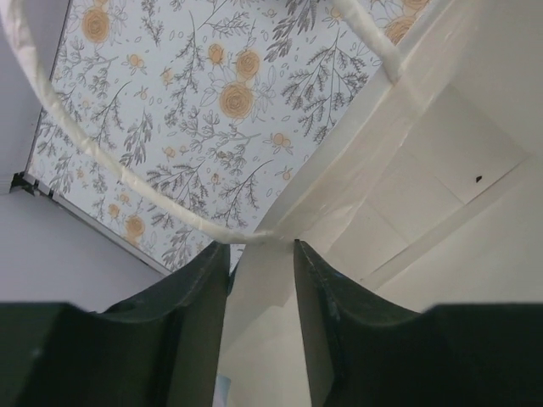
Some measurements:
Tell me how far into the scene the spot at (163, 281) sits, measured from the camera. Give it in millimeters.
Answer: 94 mm
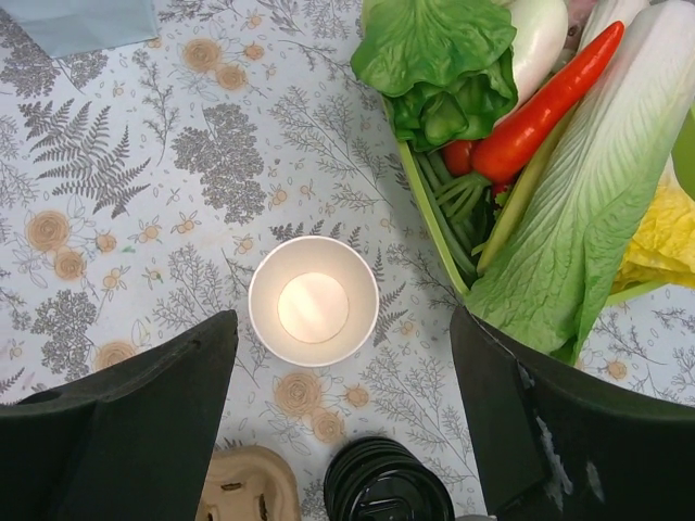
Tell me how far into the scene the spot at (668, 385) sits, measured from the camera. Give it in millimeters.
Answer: 429 mm
